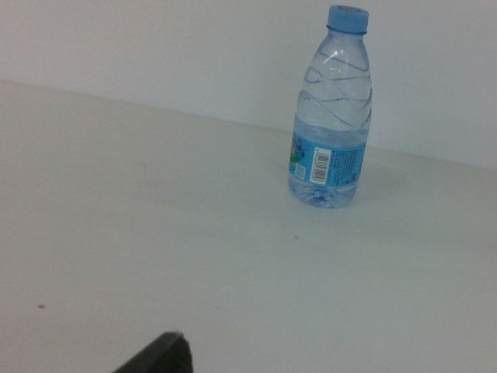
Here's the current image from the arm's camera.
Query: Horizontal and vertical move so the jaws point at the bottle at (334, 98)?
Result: Left: 0.3 cm, up: 0.8 cm.
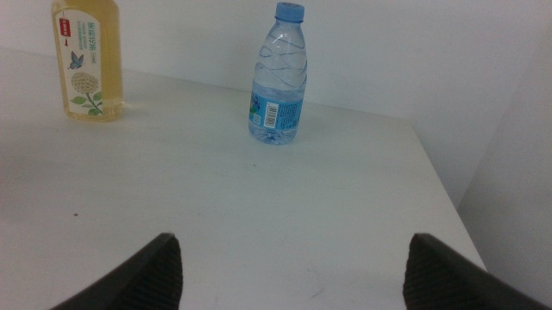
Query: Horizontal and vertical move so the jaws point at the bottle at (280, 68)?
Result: Left: 0.3 cm, up: 0.9 cm.
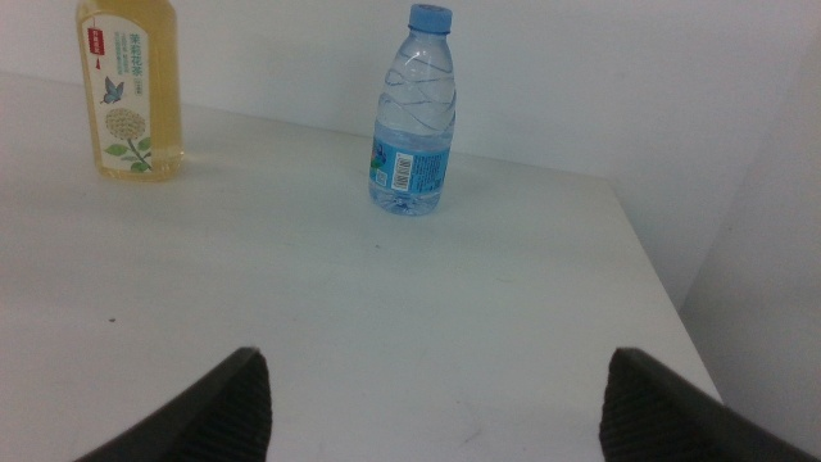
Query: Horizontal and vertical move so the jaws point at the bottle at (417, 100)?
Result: Left: 0.3 cm, up: 1.0 cm.
